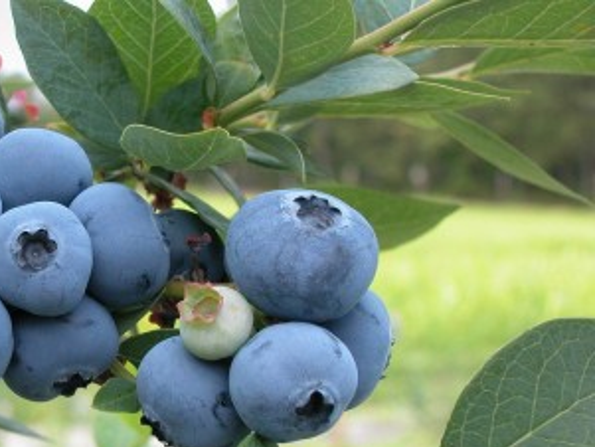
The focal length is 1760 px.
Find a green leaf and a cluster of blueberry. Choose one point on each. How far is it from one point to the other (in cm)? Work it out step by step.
Green leaf: at (418, 99), depth ~ 22.8 cm
Cluster of blueberry: at (74, 269), depth ~ 20.5 cm
Offset in the image plane ~ 4.9 cm
Depth offset = 22.8 - 20.5 = 2.3 cm
Straight-line distance = sqrt(offset in the image plane**2 + depth offset**2) = sqrt(4.9**2 + 2.3**2) = 5.4 cm
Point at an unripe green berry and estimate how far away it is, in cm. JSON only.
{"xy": [214, 321], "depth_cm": 20.1}
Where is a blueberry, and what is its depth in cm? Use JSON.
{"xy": [301, 254], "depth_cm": 20.1}
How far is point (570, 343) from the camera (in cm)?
21.8
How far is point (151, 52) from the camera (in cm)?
23.4
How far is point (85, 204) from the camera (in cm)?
21.2
